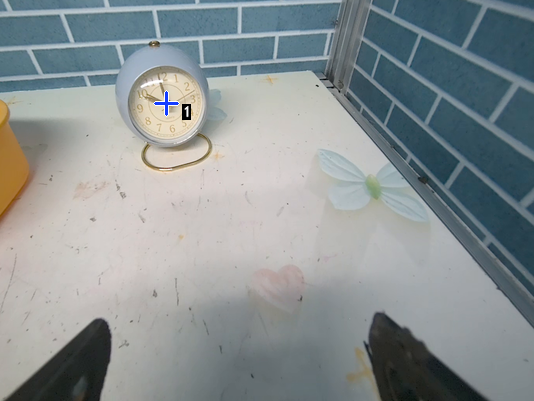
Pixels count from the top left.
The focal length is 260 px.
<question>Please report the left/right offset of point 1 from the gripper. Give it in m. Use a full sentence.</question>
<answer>The TCP must translate sideways to align with point 1, by 0.062 metres to the left.</answer>
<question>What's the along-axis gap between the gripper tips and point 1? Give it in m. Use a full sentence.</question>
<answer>Projected onto the approach axis, the distance from the fingertips to point 1 comes to 0.182 metres.</answer>
